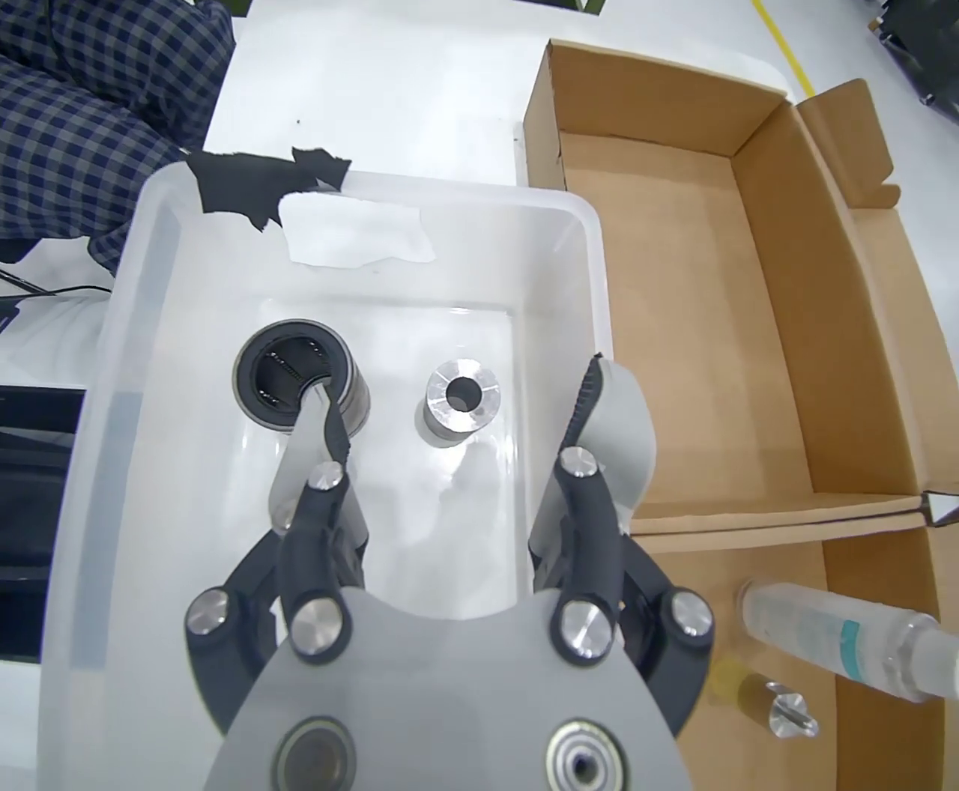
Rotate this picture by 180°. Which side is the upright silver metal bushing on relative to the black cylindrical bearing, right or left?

Left.

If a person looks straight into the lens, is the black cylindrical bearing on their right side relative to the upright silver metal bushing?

Yes.

